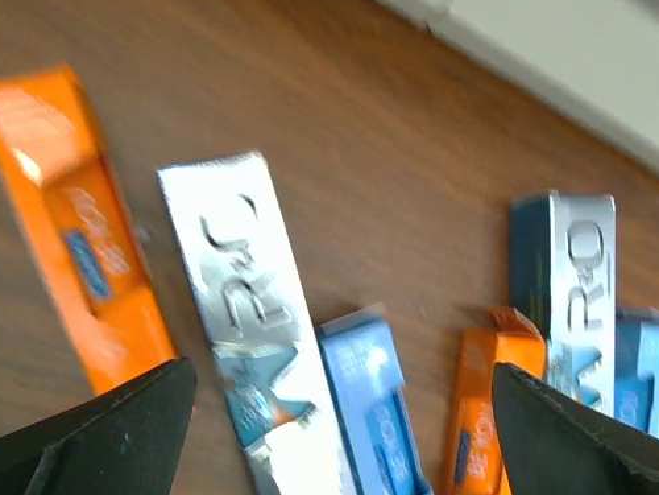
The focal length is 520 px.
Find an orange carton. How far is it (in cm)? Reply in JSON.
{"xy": [40, 130], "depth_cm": 20.8}
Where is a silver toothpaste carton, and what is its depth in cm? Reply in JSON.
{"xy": [222, 199], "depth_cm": 22.8}
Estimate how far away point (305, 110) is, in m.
0.279
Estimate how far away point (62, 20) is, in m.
0.238
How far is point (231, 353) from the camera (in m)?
0.234
